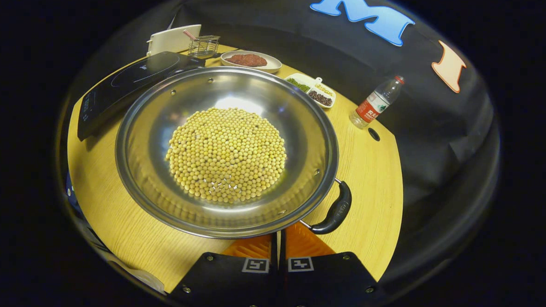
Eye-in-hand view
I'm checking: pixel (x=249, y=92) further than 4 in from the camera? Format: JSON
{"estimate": true}
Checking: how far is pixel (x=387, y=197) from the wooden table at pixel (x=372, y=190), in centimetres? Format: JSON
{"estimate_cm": 6.1}
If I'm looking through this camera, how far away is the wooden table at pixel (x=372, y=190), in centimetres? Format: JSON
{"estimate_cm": 25.5}
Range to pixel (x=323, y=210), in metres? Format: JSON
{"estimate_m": 0.199}
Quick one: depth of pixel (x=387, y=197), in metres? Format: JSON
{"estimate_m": 0.256}
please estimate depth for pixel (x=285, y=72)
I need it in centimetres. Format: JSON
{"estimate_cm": 45.8}
